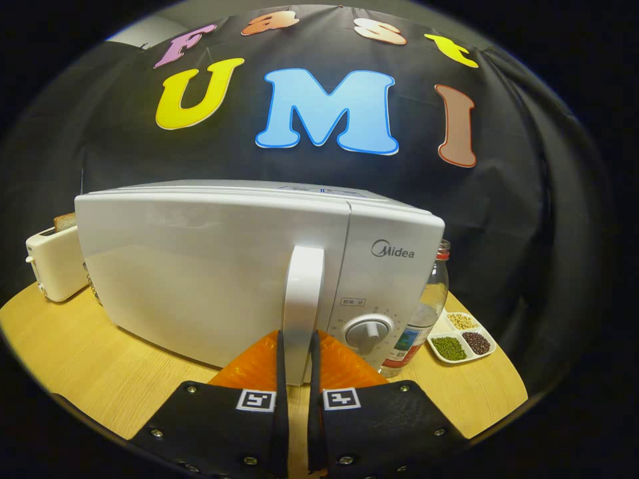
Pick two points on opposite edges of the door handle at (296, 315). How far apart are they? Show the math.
True size ≈ 2.0 cm
Edge pixels: (283, 313), (316, 318)
Size in the image = √((316 - 283)² + (318 - 313)²) = 33 px
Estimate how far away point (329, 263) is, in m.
0.132
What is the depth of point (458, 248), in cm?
46.8
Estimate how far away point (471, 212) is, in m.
0.433
